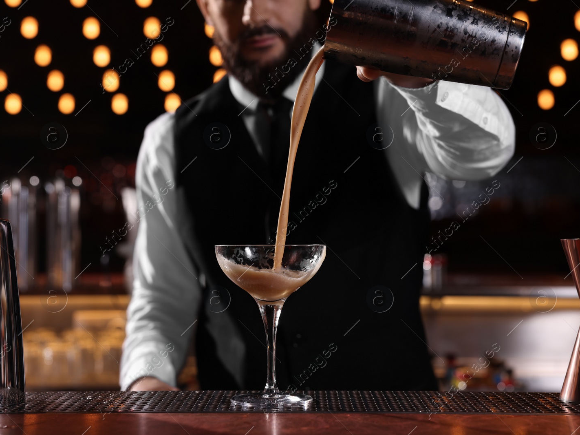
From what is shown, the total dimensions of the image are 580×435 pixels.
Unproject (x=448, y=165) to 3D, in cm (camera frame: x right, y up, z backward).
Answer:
(42, 14, -160)

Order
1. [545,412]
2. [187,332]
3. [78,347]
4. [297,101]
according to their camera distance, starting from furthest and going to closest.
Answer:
1. [78,347]
2. [187,332]
3. [297,101]
4. [545,412]

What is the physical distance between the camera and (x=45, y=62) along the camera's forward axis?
3039mm

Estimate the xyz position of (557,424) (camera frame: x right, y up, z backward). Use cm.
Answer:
(36, -28, -82)

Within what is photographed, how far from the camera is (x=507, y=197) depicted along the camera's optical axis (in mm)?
3726

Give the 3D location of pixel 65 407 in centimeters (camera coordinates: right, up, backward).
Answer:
(-35, -29, -94)

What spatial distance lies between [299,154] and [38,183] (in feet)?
5.79

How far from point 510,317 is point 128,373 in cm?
246

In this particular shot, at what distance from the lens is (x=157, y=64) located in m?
2.97

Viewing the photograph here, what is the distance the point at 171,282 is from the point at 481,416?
1102 mm

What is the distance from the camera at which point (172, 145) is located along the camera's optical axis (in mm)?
1914

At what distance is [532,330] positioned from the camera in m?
3.29

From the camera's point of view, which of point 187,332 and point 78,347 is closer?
point 187,332

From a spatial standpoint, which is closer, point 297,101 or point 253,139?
point 297,101

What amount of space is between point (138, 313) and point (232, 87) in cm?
81

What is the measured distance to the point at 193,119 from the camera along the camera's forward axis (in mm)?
1950

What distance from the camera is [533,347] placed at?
10.9ft

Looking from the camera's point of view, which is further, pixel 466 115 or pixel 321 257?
pixel 466 115

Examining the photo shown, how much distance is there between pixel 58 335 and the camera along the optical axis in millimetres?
3319

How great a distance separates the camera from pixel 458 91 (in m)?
1.34

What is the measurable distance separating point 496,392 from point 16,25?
2.89 metres

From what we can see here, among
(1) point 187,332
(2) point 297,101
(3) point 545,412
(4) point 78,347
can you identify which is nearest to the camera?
(3) point 545,412

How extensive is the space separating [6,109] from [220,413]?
111 inches
